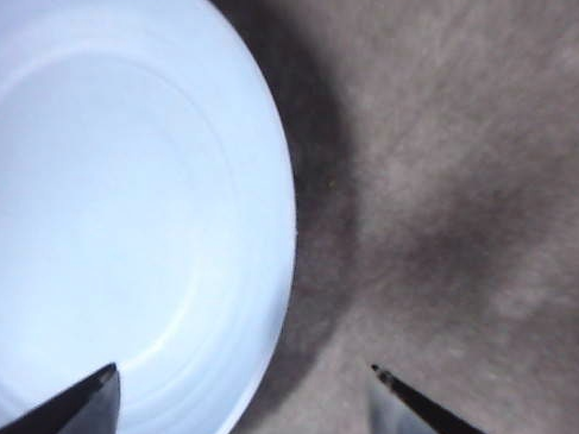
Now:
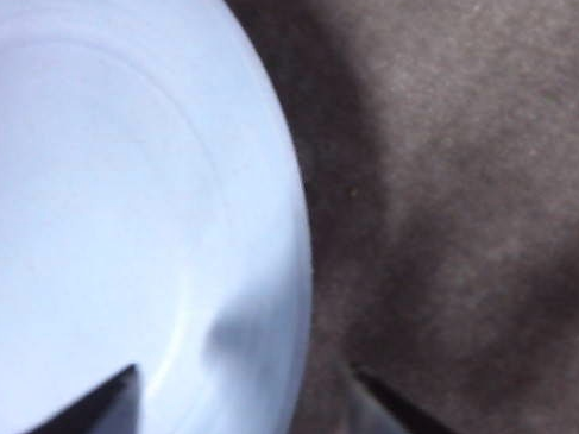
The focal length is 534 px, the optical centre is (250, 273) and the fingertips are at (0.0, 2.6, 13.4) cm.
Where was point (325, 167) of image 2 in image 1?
[310, 163]
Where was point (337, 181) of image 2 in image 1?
[319, 174]
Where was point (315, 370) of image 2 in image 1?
[297, 317]
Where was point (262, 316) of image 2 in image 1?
[257, 286]
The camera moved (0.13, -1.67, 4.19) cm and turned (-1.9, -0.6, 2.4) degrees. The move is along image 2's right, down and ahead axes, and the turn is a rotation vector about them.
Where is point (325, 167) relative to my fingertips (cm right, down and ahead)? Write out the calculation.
Same point in image 1: (310, 163)
Lens distortion: small
Corrected for the turn = (310, 163) rotated by (1.9, 0.6, -2.4) degrees = (311, 142)
Parallax in y = 142 − 167 = -25 px
Pixels from centre = 142 − 273 = -131 px
Depth = (focal length × move down − pixels from centre × move ahead) / parallax = (534 × (-1.67) − (-131) × 4.19) / (-25) = (-891.78 − (-548.89)) / (-25) = -342.89 / (-25) = 13.7 cm
Right of the camera = (x − centre x) × depth / focal length = (325 − 250) × 13.7 / 534 = 1.9 cm
Down from the camera = (y − centre y) × depth / focal length = (167 − 273) × 13.7 / 534 = -2.7 cm
From the fingertips = (right, down, depth) − fingertips = (1.9, -2.7, 13.7) − (0.0, 2.6, 13.4) = (1.9, -5.3, 0.3) cm
Between the fingers? no
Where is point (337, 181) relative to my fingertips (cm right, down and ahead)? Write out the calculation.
Same point in image 1: (319, 174)
Lens distortion: small
Corrected for the turn = (319, 174) rotated by (1.9, 0.6, -2.4) degrees = (321, 152)
Parallax in y = 152 − 181 = -29 px
Pixels from centre = 152 − 273 = -121 px
Depth = (focal length × move down − pixels from centre × move ahead) / parallax = (534 × (-1.67) − (-121) × 4.19) / (-29) = (-891.78 − (-506.99)) / (-29) = -384.79 / (-29) = 13.3 cm
Right of the camera = (x − centre x) × depth / focal length = (337 − 250) × 13.3 / 534 = 2.2 cm
Down from the camera = (y − centre y) × depth / focal length = (181 − 273) × 13.3 / 534 = -2.3 cm
From the fingertips = (right, down, depth) − fingertips = (2.2, -2.3, 13.3) − (0.0, 2.6, 13.4) = (2.2, -4.9, -0.1) cm
Between the fingers? no
